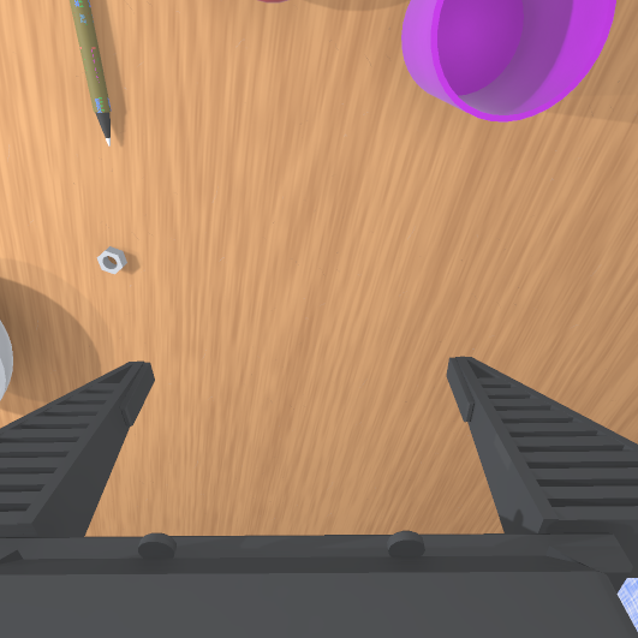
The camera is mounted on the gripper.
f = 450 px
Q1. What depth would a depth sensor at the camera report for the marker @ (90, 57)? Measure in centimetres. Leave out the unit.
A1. 30.2

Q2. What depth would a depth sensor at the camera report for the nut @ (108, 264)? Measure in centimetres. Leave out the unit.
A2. 38.8

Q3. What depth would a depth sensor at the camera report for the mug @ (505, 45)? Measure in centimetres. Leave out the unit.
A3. 29.7

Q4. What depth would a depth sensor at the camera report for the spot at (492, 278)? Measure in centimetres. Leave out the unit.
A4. 38.8

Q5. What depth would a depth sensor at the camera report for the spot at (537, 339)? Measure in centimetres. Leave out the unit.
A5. 41.8

